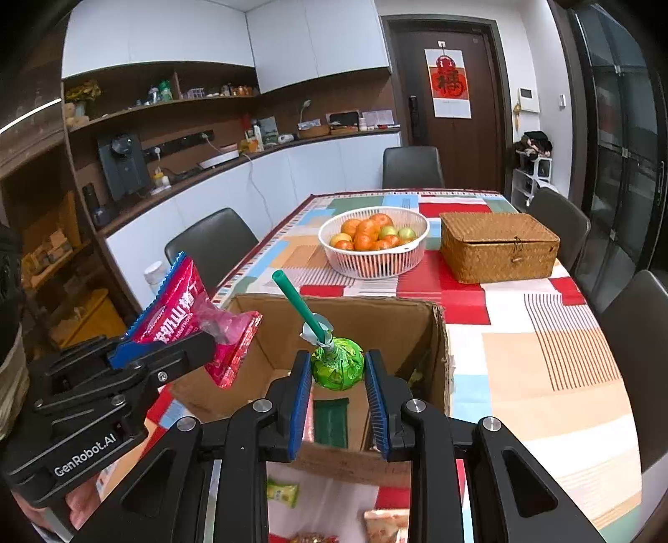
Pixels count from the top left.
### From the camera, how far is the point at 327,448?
13.5 centimeters

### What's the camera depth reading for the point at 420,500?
4.3 centimeters

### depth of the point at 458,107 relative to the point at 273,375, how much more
127.7 centimeters

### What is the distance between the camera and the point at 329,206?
100.6 centimeters

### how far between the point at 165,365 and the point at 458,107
248.1 centimeters

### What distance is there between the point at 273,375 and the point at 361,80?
217.8 centimeters

